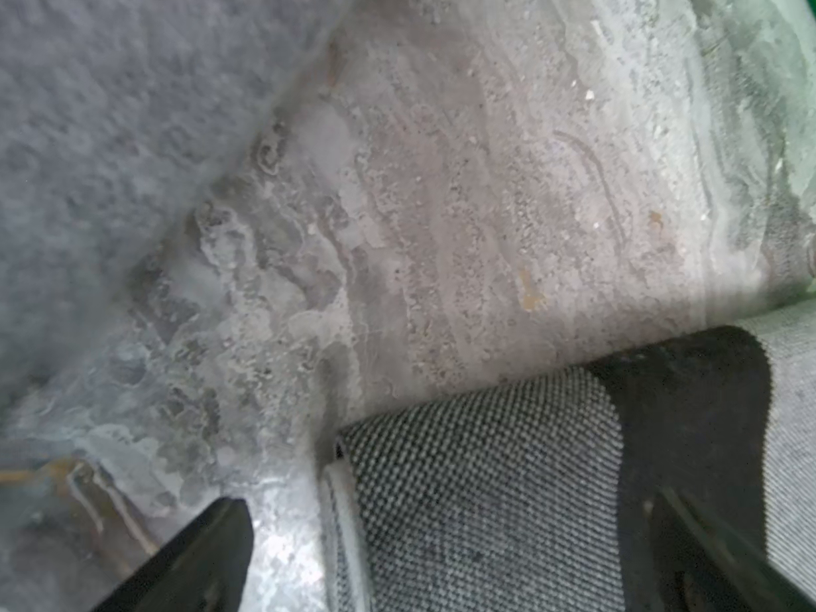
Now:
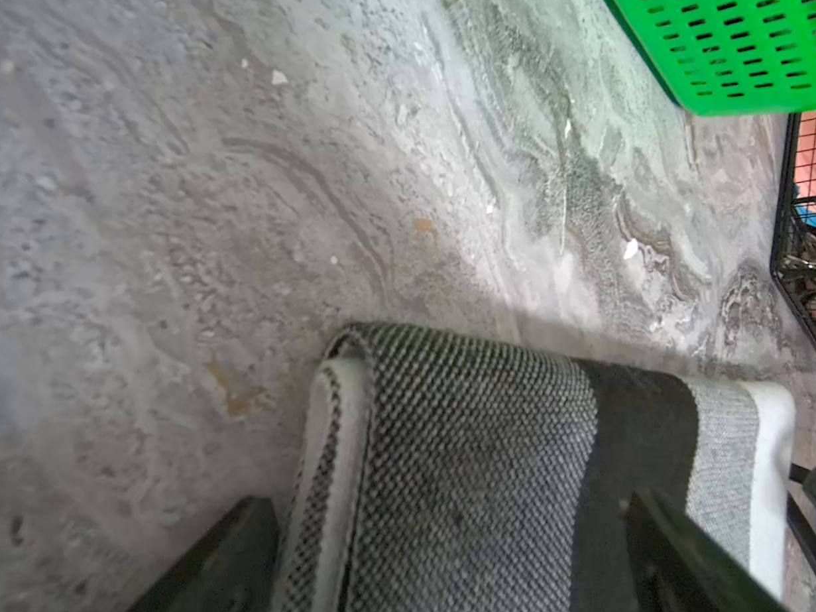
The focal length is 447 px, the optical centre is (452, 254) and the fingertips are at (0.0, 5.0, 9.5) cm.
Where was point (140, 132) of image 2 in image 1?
[516, 119]
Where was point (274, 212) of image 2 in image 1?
[570, 183]
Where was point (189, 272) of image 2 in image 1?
[522, 209]
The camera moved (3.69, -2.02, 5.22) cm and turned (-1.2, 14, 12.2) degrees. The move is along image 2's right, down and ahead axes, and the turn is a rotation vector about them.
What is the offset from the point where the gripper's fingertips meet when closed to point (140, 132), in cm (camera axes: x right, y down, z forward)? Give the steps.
In image 1: (516, 119)
Lens distortion: small
Corrected for the turn = (516, 119) rotated by (1.2, -14, -12.2) degrees = (376, 109)
Shift in x = 376 − 140 = 236 px
Pixels from centre = 376 − 452 = -76 px
Depth = (focal length × move right − pixels from centre × move ahead) ÷ shift = (447 × 3.69 − (-76) × 5.22) ÷ 236 = (1649.43 − (-396.72)) ÷ 236 = 2046.15 ÷ 236 = 8.7 cm
Right of the camera ≈ -6.1 cm
Down from the camera ≈ -2.2 cm
From the fingertips = (right, down, depth) − fingertips = (-6.1, -2.2, 8.7) − (0.0, 5.0, 9.5) = (-6.1, -7.2, -0.8) cm
Between the fingers? no
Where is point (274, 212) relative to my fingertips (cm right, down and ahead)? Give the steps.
In image 1: (570, 183)
Lens distortion: small
Corrected for the turn = (570, 183) rotated by (1.2, -14, -12.2) degrees = (441, 164)
Shift in x = 441 − 274 = 167 px
Pixels from centre = 441 − 452 = -11 px
Depth = (focal length × move right − pixels from centre × move ahead) ÷ shift = (447 × 3.69 − (-11) × 5.22) ÷ 167 = (1649.43 − (-57.42)) ÷ 167 = 1706.85 ÷ 167 = 10.2 cm
Right of the camera = (x − centre x) × depth ÷ focal length = (274 − 452) × 10.2 ÷ 447 = -4.1 cm
Down from the camera = (y − centre y) × depth ÷ focal length = (212 − 254) × 10.2 ÷ 447 = -1.0 cm
From the fingertips = (right, down, depth) − fingertips = (-4.1, -1.0, 10.2) − (0.0, 5.0, 9.5) = (-4.1, -6.0, 0.7) cm
Between the fingers? no
